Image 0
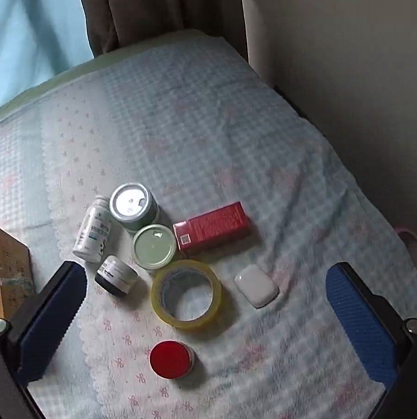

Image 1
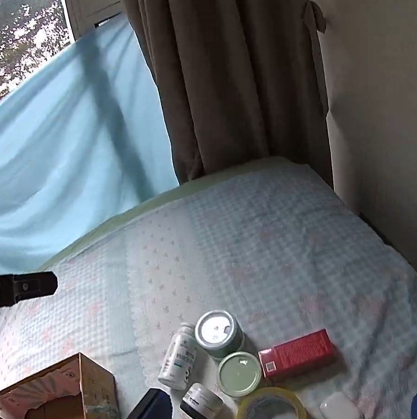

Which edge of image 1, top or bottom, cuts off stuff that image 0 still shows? bottom
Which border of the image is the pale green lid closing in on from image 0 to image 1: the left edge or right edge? right edge
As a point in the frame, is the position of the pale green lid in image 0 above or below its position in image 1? above
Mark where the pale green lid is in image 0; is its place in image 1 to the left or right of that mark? right
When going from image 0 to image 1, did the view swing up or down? up
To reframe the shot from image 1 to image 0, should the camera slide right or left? right
